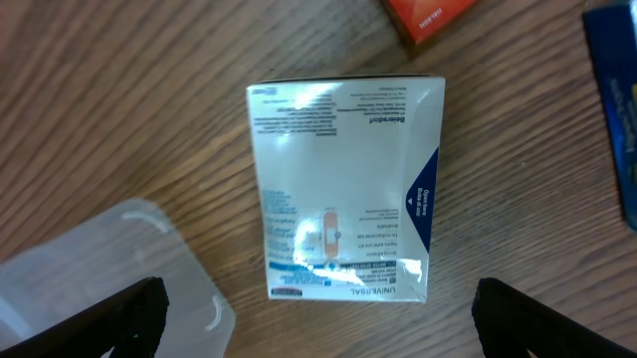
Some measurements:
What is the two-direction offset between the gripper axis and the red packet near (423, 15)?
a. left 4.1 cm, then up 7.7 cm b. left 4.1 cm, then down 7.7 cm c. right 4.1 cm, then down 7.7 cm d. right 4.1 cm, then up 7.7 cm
d. right 4.1 cm, then up 7.7 cm
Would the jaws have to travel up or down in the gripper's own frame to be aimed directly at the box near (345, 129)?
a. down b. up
b. up
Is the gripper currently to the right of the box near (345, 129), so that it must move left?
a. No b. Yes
a. No
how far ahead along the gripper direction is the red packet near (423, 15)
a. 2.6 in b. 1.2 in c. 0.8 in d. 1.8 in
a. 2.6 in
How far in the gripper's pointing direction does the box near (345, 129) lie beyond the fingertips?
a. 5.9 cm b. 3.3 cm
a. 5.9 cm
